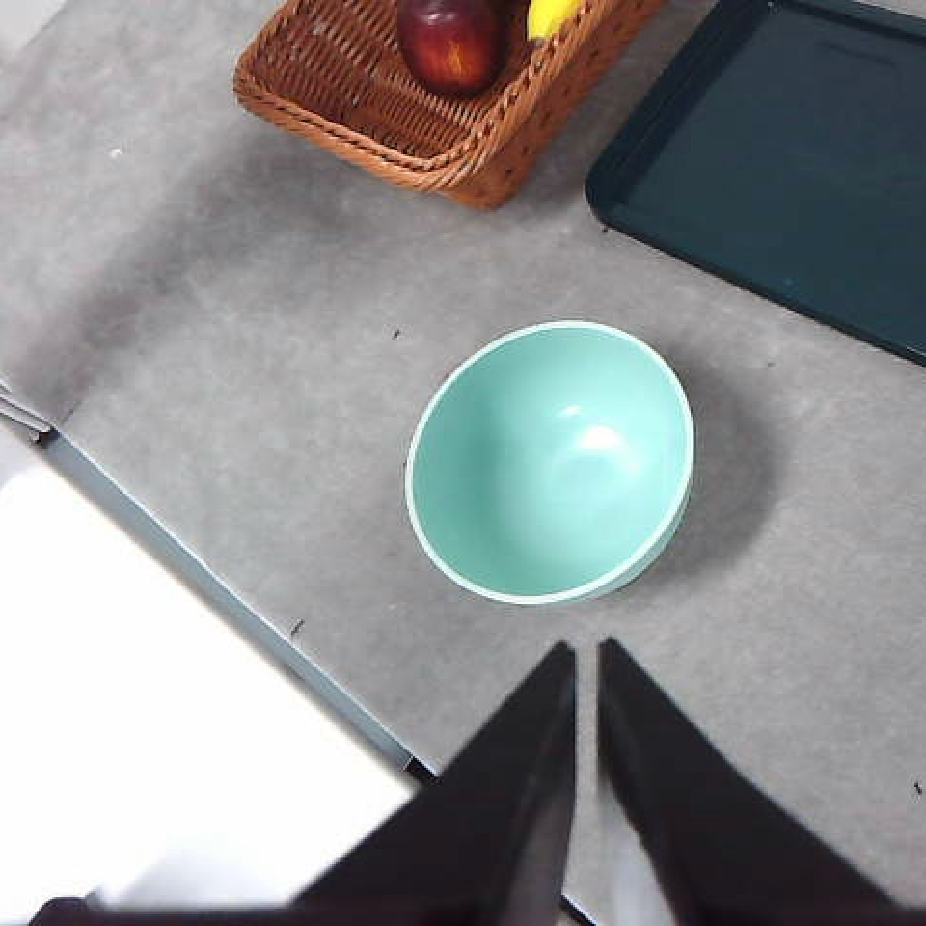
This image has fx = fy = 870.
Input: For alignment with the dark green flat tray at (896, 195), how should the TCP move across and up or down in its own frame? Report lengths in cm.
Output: 14.2 right, then 4.1 up
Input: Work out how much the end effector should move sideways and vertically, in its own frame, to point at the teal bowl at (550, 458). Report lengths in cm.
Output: 1.5 left, then 7.2 down
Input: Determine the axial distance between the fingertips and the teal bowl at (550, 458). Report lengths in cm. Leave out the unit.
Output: 27.1
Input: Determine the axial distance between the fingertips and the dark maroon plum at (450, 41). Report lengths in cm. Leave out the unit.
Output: 41.3
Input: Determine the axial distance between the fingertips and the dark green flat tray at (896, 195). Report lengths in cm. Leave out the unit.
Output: 30.9
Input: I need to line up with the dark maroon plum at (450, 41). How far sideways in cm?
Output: 7.1 left
